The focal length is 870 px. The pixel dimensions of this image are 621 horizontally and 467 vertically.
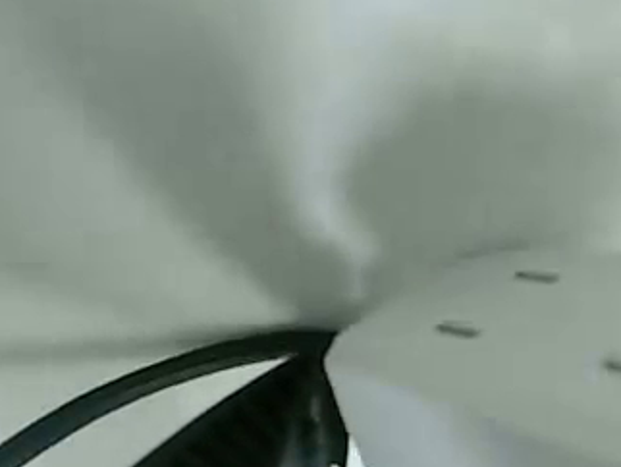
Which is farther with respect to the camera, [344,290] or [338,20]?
[344,290]

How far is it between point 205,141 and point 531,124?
0.130 feet

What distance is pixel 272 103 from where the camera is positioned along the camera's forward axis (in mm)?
103

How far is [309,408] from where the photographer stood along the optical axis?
0.12 meters

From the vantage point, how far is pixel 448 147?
101mm

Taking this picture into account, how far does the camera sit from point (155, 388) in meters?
0.14

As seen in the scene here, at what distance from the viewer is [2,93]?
111mm

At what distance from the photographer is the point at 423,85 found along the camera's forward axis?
0.315 ft

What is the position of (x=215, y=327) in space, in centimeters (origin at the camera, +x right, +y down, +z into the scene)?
(-1.4, 1.4, 13.2)

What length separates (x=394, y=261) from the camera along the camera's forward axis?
0.12 metres

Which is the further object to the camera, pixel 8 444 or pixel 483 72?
pixel 8 444

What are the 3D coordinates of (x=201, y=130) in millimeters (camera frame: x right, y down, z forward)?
(-13, -12, 108)

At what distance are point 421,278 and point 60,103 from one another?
0.05 metres

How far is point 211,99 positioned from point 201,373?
48 mm

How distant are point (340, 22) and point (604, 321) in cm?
4.4

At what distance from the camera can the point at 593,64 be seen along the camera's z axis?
3.52 inches

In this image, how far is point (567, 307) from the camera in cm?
9.8

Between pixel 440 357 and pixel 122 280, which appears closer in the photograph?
pixel 440 357

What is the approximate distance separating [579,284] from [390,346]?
0.079 ft

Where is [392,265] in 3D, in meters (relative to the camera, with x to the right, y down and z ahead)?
(0.011, 0.004, 0.116)

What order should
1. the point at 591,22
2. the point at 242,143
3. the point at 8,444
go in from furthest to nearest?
the point at 8,444 → the point at 242,143 → the point at 591,22

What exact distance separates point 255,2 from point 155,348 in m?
0.06

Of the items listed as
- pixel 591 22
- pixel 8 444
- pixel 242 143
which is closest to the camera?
pixel 591 22
